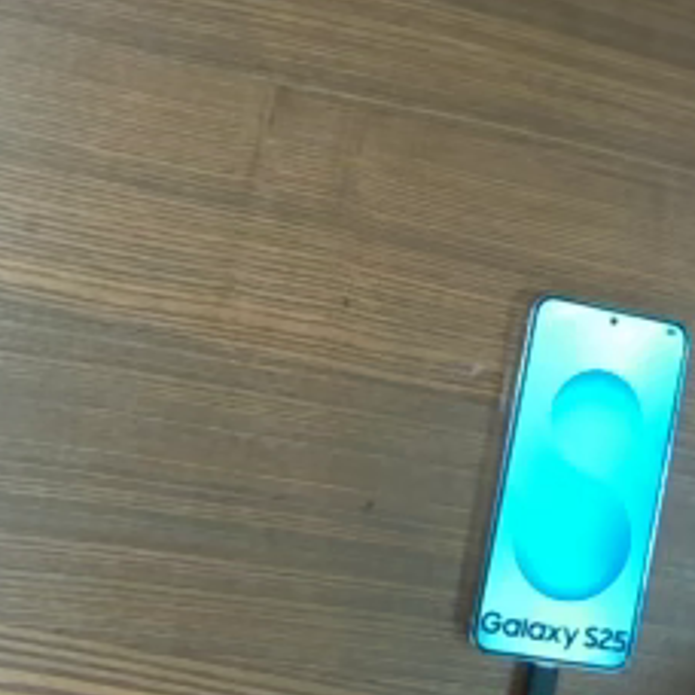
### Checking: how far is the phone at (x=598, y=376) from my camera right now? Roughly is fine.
40 centimetres

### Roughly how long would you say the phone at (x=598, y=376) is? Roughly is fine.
15 centimetres

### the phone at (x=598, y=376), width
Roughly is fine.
7 centimetres

